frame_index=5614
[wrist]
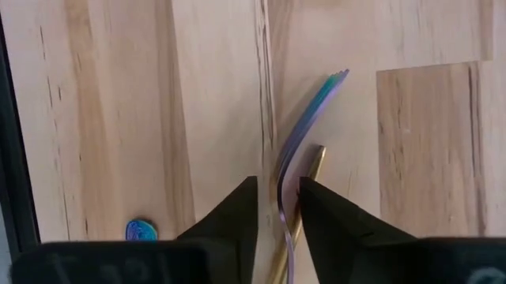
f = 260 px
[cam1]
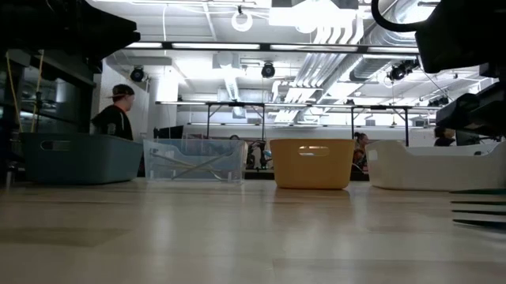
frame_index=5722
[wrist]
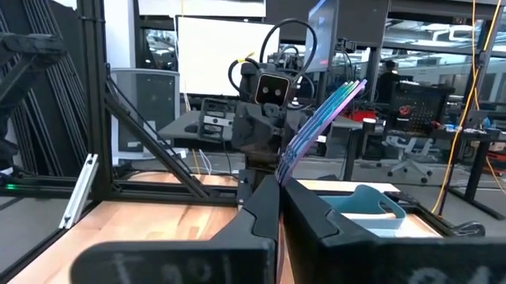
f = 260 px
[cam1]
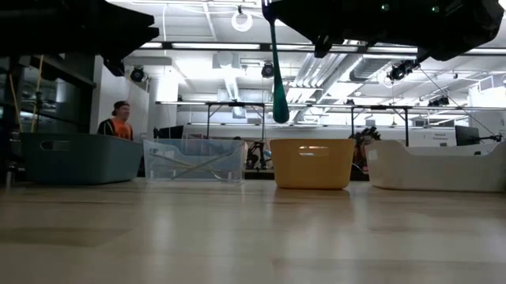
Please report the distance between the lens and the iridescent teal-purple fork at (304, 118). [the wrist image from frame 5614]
The camera sees the iridescent teal-purple fork at (304, 118) at a depth of 0.111 meters.
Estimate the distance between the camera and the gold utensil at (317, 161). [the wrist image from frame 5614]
The distance from the camera to the gold utensil at (317, 161) is 0.112 meters.
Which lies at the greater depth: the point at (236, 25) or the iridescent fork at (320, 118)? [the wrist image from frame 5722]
For the point at (236, 25) versus the iridescent fork at (320, 118), the deeper object is the point at (236, 25).
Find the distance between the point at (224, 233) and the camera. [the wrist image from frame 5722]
From where the picture was taken, the point at (224, 233) is about 0.060 meters away.
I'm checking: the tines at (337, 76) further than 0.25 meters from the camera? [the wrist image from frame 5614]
nope
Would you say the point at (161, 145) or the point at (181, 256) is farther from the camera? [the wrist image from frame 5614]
In terms of distance to the camera, between the point at (161, 145) and the point at (181, 256) the larger belongs to the point at (161, 145).
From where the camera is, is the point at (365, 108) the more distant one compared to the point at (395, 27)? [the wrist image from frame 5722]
nope
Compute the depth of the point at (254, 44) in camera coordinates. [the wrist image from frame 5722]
Along the camera's viewing axis, the point at (254, 44) is 3.051 meters out.
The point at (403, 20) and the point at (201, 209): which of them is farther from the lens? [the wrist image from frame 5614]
Of the point at (403, 20) and the point at (201, 209), the one with the larger depth is the point at (201, 209).
